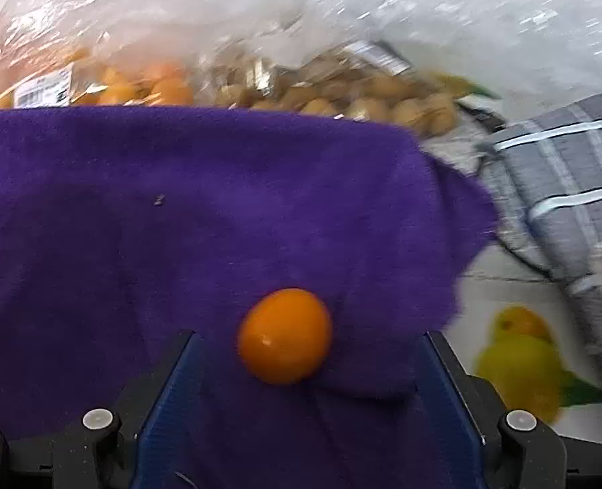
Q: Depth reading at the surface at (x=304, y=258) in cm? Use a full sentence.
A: The photo places the surface at (x=304, y=258) at a depth of 18.9 cm.
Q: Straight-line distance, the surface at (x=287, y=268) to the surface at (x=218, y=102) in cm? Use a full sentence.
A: Measured point to point, the surface at (x=287, y=268) and the surface at (x=218, y=102) are 12.1 cm apart.
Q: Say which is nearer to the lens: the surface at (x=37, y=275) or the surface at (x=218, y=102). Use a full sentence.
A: Checking the surface at (x=37, y=275) against the surface at (x=218, y=102), the one with less depth is the surface at (x=37, y=275).
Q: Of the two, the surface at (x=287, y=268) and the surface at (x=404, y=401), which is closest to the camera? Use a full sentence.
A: Checking the surface at (x=287, y=268) against the surface at (x=404, y=401), the one with less depth is the surface at (x=404, y=401).
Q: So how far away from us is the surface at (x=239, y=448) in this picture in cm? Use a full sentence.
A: The range from the camera to the surface at (x=239, y=448) is 13.8 cm.
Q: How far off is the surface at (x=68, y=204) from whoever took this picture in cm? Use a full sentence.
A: The depth of the surface at (x=68, y=204) is 20.1 cm.
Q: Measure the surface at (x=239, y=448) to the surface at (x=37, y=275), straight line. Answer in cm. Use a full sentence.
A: A string stretched from the surface at (x=239, y=448) to the surface at (x=37, y=275) would measure 12.7 cm.
